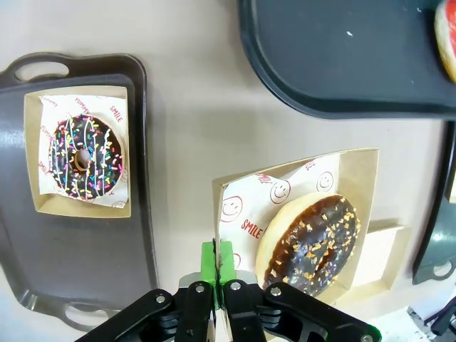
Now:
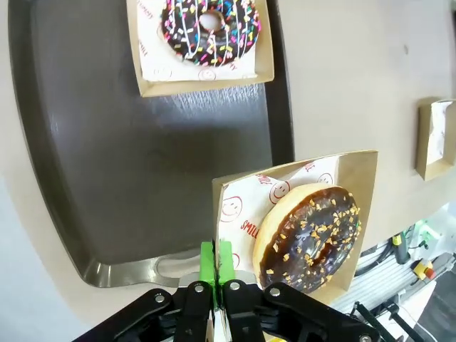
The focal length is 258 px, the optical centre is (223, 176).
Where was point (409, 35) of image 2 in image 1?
hidden
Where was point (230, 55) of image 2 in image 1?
[90, 196]
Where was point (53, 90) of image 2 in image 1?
out of view
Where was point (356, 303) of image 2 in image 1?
out of view
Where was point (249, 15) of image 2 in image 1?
[106, 161]
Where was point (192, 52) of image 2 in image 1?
[64, 189]
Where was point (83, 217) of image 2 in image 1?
[19, 263]
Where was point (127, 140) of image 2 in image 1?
[42, 226]
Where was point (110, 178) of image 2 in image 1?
[34, 246]
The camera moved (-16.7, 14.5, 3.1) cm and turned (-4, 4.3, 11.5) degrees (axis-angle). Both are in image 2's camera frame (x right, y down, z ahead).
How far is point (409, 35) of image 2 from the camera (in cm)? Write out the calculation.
Match in image 1: hidden, so can't triangulate
Depth ≈ 31.2 cm
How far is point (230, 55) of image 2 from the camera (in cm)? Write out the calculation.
Match in image 1: (90, 196)
Lens distortion: too large to triangulate
Depth ≈ 22.0 cm
